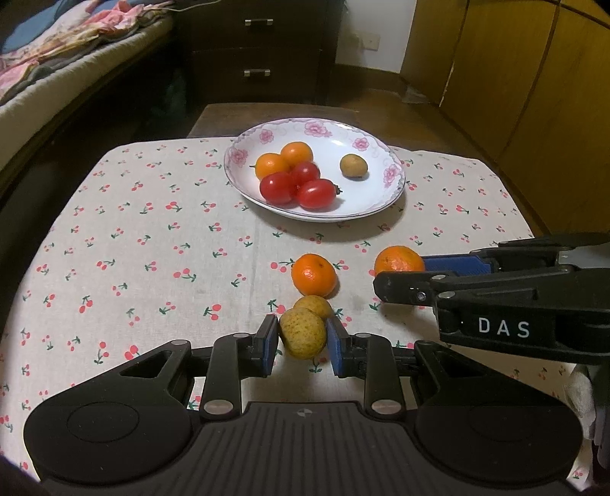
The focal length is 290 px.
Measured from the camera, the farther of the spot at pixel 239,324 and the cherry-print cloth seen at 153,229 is the cherry-print cloth seen at 153,229.
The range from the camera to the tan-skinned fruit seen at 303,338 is 14.3 centimeters.
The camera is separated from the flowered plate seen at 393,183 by 27.3 centimeters.
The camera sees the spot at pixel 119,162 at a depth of 30.6 centimeters.
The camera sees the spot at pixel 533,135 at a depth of 53.6 centimeters.
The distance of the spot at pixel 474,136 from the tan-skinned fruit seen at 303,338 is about 98.9 centimeters.
